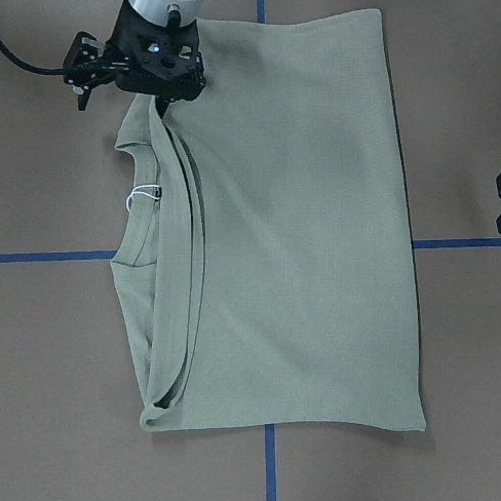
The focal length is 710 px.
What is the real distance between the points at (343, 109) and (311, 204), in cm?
14.0
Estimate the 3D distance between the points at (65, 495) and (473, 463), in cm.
42.2
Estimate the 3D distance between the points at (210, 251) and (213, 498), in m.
0.259
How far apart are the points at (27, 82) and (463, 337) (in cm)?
62.8
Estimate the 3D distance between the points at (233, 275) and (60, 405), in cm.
22.7
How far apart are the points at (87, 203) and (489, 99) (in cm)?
52.5
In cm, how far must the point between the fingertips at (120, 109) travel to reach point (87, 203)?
12.0
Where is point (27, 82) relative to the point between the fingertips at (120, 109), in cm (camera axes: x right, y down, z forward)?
-13.5, -3.8, 5.5
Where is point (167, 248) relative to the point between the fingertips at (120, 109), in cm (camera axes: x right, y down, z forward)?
6.5, 16.5, -3.6
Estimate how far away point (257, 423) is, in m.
0.749
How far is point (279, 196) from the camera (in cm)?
85.9
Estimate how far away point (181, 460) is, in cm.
73.3
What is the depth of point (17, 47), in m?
0.930
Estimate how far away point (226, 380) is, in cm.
76.8
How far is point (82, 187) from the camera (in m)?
0.853
